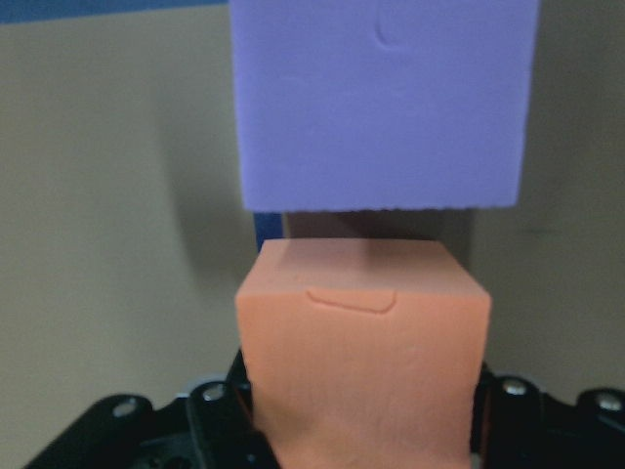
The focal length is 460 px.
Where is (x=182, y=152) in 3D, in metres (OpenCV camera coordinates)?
(-0.047, -0.027, 0.157)

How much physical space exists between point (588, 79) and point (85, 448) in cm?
16.8

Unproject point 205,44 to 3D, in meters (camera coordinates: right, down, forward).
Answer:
(-0.037, -0.060, 0.146)

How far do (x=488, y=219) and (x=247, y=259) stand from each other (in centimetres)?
8.7

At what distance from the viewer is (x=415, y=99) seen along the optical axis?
8.4cm

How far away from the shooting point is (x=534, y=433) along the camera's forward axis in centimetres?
9.6

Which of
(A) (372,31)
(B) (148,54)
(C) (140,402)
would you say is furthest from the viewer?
(B) (148,54)

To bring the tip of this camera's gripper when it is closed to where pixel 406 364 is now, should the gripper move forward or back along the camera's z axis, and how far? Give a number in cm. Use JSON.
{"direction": "back", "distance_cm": 4.8}

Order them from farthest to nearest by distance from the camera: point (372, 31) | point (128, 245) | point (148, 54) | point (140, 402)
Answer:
point (128, 245), point (148, 54), point (140, 402), point (372, 31)

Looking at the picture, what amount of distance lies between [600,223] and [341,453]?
116mm

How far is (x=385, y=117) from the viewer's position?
8.5 cm

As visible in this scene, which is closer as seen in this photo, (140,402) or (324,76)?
(324,76)

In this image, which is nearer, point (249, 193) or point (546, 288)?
point (249, 193)

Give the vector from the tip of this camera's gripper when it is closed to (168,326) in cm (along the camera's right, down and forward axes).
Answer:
(-7.1, -0.2, 1.8)

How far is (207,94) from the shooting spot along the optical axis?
15.0 cm

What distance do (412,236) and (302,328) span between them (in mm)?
66

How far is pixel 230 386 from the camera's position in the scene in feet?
0.36

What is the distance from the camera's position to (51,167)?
160 mm

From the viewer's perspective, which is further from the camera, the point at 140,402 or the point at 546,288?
the point at 546,288

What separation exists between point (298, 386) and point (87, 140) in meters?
0.11

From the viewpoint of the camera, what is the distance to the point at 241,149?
89 mm

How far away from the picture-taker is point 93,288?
17.4 centimetres

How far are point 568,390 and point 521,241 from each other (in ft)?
0.22

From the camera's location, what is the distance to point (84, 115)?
15.4 cm

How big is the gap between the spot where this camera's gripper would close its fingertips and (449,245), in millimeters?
49

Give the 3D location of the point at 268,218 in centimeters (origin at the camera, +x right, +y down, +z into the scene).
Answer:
(-1.9, -0.5, 16.2)

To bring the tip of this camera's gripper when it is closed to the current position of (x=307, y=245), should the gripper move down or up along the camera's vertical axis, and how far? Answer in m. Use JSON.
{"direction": "up", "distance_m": 0.035}
